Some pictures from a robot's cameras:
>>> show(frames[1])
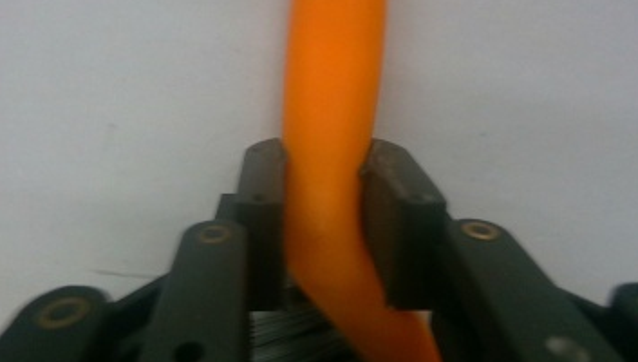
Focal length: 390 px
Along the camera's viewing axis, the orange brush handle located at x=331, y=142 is 8.6 cm out.
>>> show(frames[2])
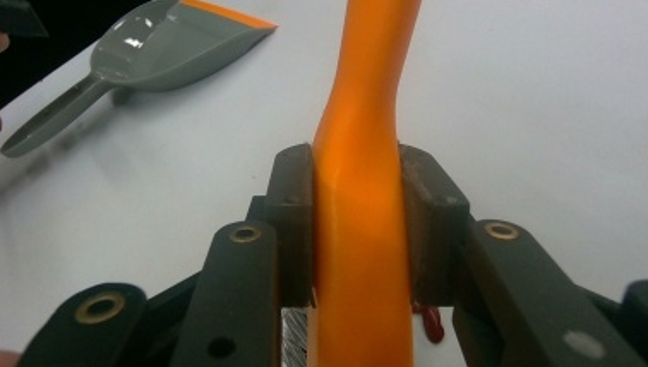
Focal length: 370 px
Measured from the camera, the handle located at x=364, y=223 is 8.1 cm away.
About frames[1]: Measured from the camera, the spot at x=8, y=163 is 10.8 cm away.
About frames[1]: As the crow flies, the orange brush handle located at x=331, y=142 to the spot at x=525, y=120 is 6.3 cm.
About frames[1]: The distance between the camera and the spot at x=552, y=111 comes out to 11.4 cm.
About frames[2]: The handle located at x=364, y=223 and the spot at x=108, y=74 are 37.4 cm apart.
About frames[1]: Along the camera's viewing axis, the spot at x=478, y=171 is 11.2 cm out.
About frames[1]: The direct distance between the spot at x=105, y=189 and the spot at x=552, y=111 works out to 12.8 cm.
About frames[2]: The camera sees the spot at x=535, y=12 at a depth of 27.0 cm.
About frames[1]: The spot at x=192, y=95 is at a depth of 11.2 cm.
